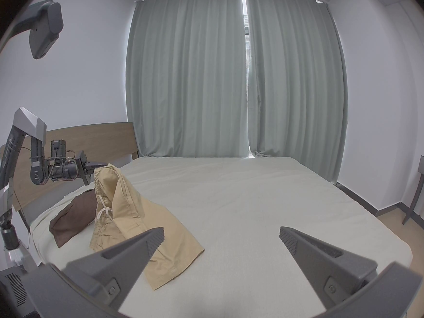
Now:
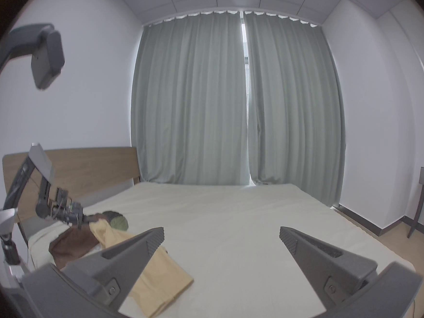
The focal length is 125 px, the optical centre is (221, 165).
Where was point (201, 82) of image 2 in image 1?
[198, 53]
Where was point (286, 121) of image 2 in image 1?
[287, 94]
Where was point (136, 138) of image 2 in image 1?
[132, 113]
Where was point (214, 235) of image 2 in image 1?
[213, 201]
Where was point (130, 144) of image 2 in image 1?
[127, 120]
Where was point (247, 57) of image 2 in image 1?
[247, 28]
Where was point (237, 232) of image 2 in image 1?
[236, 198]
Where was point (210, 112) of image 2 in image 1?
[208, 83]
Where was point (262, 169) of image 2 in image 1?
[261, 142]
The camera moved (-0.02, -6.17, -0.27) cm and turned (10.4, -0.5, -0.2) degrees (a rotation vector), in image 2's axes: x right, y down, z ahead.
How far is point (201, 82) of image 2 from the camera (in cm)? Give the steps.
In image 1: (198, 53)
Lens distortion: too large to triangulate
Depth by eye ≈ 131.5 cm
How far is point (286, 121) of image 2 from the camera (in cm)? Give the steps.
In image 1: (287, 94)
Lens distortion: too large to triangulate
Depth by eye ≈ 130.9 cm
